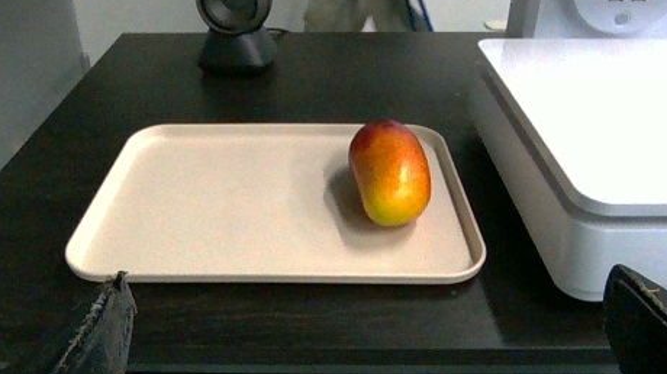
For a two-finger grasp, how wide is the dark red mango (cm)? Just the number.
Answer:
5.8
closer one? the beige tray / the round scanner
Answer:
beige tray
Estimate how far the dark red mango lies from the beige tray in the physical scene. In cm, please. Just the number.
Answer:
14.8
